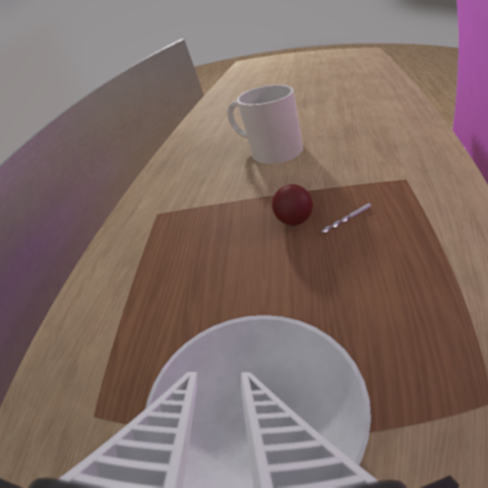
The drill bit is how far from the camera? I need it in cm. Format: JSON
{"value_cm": 28.7}

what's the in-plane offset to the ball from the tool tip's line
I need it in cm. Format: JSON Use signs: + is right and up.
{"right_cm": 7.0, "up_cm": 10.4}

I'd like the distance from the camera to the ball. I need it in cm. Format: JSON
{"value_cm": 27.6}

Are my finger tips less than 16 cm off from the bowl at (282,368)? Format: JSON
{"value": true}

